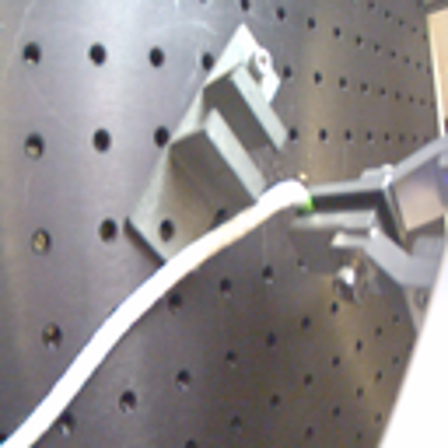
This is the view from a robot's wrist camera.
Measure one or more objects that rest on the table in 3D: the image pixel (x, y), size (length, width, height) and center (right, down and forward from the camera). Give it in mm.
- gray plastic bracket: [204, 173]; [83, 34, 28]; [4, -24, 137] mm

